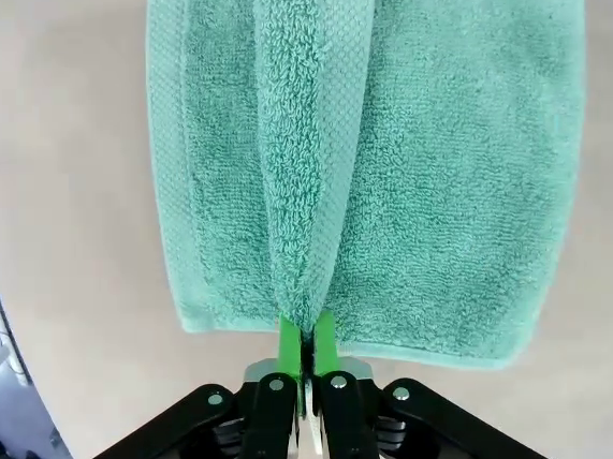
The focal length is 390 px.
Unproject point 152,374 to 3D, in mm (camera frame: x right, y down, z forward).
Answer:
(-87, 82, 199)

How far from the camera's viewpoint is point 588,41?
12.3cm

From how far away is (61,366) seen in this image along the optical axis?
204 millimetres

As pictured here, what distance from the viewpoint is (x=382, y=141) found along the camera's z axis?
0.141 meters

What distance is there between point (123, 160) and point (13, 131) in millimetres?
69

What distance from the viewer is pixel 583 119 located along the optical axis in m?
0.136

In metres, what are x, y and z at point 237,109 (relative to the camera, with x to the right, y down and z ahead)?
(-0.026, -0.045, 0.142)

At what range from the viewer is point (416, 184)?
146 mm

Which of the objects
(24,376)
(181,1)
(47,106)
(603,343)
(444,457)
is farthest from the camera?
(24,376)

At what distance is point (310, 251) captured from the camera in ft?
0.450

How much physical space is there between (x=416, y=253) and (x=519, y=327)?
0.238 feet

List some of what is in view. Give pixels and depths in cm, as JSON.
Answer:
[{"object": "towel", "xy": [449, 161], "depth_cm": 14.2}]

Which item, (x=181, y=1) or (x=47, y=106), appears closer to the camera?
(x=181, y=1)

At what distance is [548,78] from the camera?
0.131 m

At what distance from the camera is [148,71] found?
136 millimetres

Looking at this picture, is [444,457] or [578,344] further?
[578,344]

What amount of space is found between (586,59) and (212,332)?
0.713 feet

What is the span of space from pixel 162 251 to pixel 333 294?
79 mm
